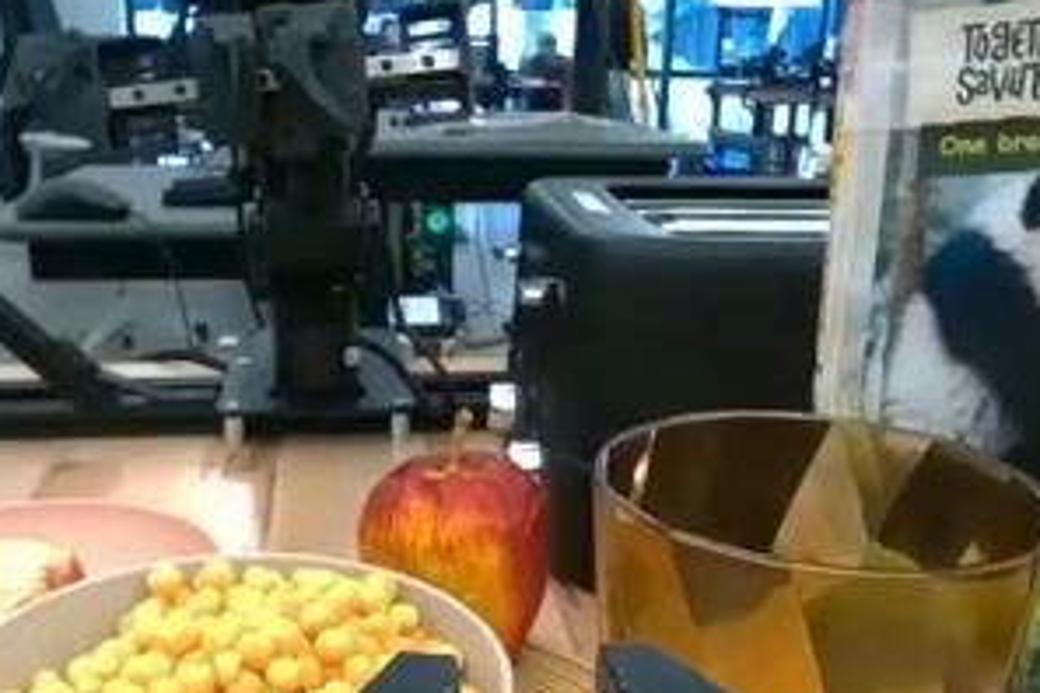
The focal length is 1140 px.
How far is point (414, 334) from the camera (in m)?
0.870
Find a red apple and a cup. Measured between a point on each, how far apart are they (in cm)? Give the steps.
Red apple: at (456, 505), depth ≈ 44.2 cm
Cup: at (800, 512), depth ≈ 27.7 cm
Gap across the image ≈ 7.9 cm
Depth gap = 44.2 − 27.7 = 16.5 cm
Straight-line distance = √(gap across the image² + depth gap²) = √(7.9² + 16.5²) = 18.3 cm
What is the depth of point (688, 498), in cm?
27.1
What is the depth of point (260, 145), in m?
0.560
